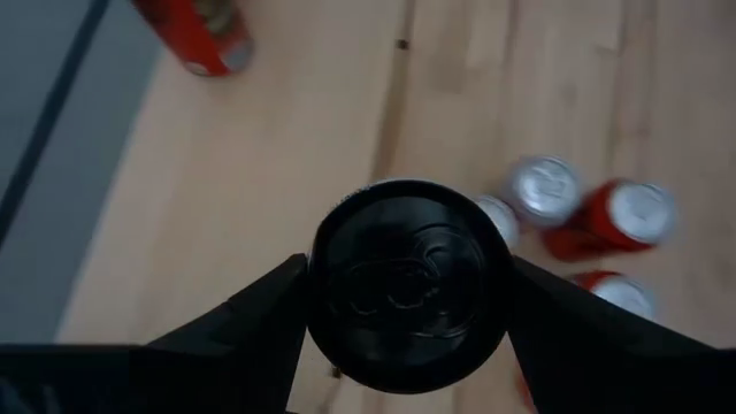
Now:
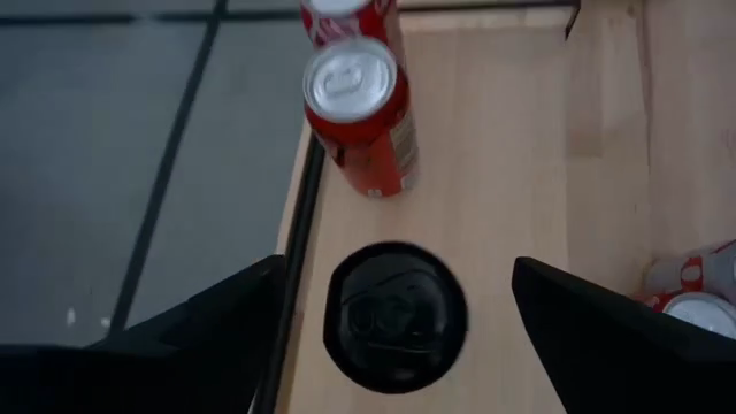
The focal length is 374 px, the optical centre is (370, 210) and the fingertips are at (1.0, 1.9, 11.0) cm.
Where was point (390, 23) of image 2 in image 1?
out of view
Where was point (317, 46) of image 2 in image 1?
out of view
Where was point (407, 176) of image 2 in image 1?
[230, 52]
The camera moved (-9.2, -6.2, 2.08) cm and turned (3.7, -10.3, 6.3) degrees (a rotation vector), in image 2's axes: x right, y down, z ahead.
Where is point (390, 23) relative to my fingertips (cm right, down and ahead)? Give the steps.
Match in image 1: out of view, so can't triangulate
Depth by eye: about 25.8 cm
Right of the camera = (x - centre x) * depth / focal length = (390 - 370) * 25.8 / 374 = 1.4 cm
Down from the camera = (y - centre y) * depth / focal length = (23 - 210) * 25.8 / 374 = -12.9 cm
Offset = (right, down, depth) - fingertips = (1.4, -12.9, 25.8) - (1.0, 1.9, 11.0) = (0.4, -14.8, 14.8) cm
Between the fingers? no
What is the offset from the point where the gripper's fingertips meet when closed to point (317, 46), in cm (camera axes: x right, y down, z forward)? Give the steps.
Match in image 1: out of view, so can't triangulate
Depth by eye: about 26.8 cm
Right of the camera = (x - centre x) * depth / focal length = (317 - 370) * 26.8 / 374 = -3.8 cm
Down from the camera = (y - centre y) * depth / focal length = (46 - 210) * 26.8 / 374 = -11.8 cm
Offset = (right, down, depth) - fingertips = (-3.8, -11.8, 26.8) - (1.0, 1.9, 11.0) = (-4.8, -13.7, 15.8) cm
Between the fingers? no
